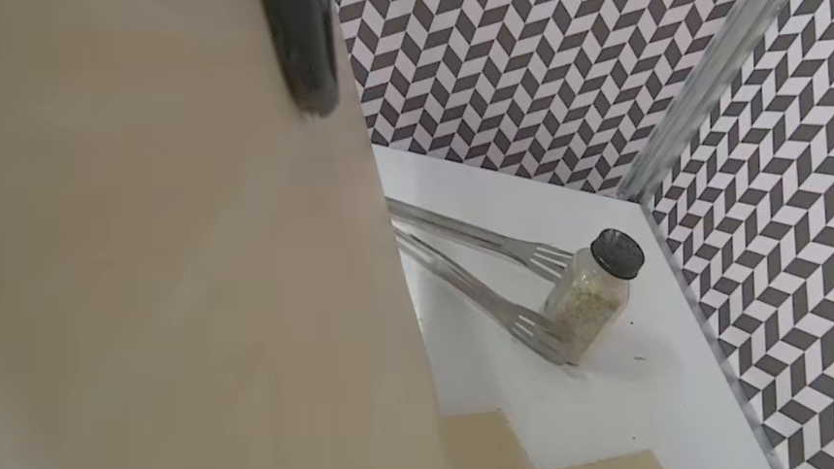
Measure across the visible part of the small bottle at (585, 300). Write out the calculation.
Real size ≈ 9.9 cm
Edges: (561, 336), (629, 237)
Size in the image = √((629 - 561)² + (336 - 237)²) = 120 px
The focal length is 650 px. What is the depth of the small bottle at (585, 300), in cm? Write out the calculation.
Distance from the camera = focal length · real size / size in the image = 650 · 9.9 / 120 = 53.6 cm
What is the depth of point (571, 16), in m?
0.707
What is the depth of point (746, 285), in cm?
66.1
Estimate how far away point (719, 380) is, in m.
0.669
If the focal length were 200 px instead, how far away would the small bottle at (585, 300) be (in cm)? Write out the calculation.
Distance from the camera = focal length · real size / size in the image = 200 · 9.9 / 120 = 16.5 cm
